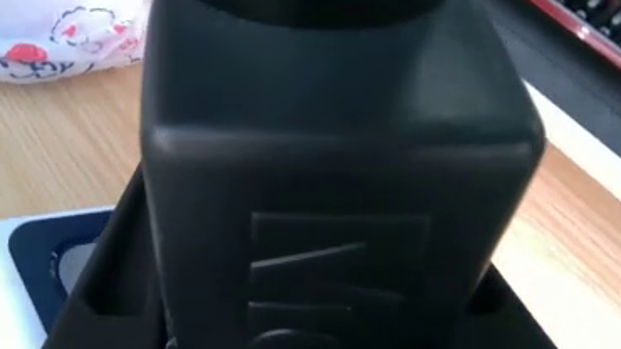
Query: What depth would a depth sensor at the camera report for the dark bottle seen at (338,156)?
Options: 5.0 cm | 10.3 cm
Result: 5.0 cm
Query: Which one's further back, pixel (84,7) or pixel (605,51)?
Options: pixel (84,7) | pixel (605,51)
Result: pixel (605,51)
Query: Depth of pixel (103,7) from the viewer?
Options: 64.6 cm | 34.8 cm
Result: 34.8 cm
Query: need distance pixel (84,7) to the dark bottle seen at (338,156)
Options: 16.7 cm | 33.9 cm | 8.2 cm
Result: 33.9 cm
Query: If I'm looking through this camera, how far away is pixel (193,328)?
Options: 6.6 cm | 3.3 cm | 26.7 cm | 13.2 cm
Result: 6.6 cm
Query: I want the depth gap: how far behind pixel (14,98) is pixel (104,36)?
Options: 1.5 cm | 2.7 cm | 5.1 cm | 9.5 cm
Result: 5.1 cm
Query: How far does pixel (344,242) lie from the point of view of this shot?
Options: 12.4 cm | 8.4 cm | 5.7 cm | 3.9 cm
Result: 5.7 cm
